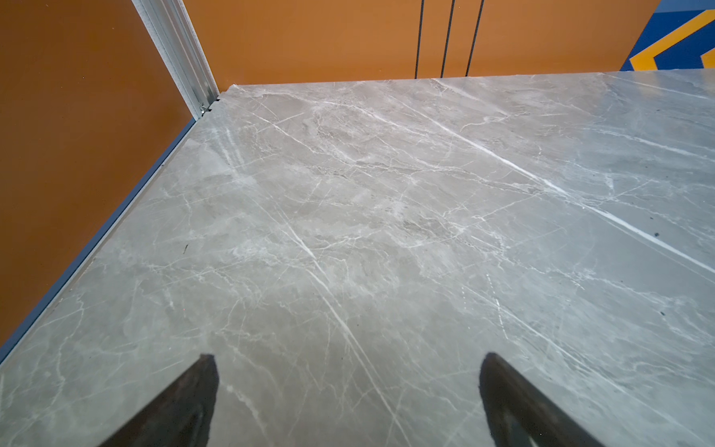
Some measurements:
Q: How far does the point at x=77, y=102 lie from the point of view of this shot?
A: about 10.6in
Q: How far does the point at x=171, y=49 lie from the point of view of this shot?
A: about 14.6in
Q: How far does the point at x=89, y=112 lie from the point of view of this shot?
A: about 11.1in
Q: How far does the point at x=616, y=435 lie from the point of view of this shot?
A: about 5.4in
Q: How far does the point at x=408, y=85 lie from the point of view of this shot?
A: about 14.7in
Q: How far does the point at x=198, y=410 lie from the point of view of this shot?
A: about 3.4in
